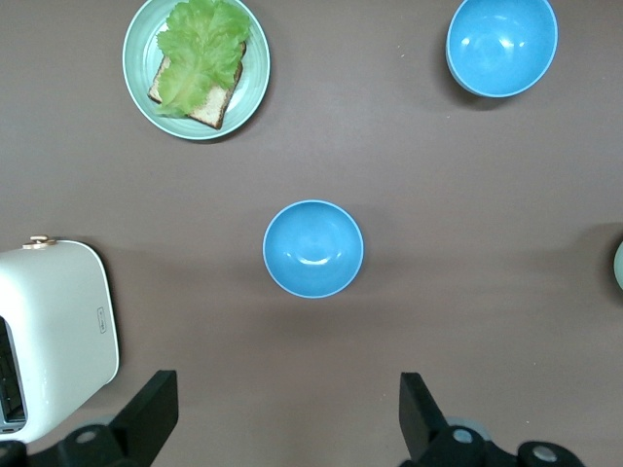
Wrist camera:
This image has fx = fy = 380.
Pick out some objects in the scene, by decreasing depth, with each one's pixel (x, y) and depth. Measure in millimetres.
- blue bowl: [312, 248]; 547 mm
- light green plate: [142, 57]; 526 mm
- bread slice: [211, 113]; 524 mm
- blue bowl: [494, 48]; 508 mm
- green lettuce leaf: [201, 41]; 506 mm
- white toaster: [58, 342]; 457 mm

